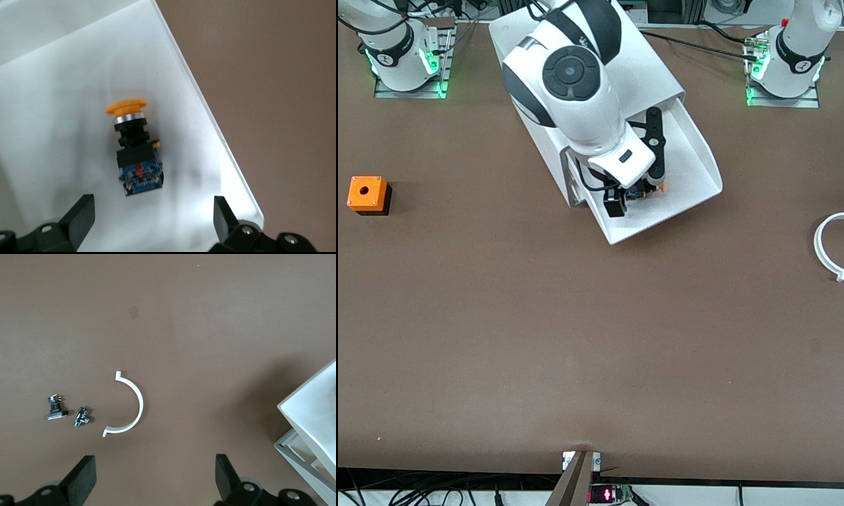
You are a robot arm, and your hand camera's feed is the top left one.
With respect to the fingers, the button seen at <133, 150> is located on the left.
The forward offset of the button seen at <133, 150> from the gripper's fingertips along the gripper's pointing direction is 30mm.
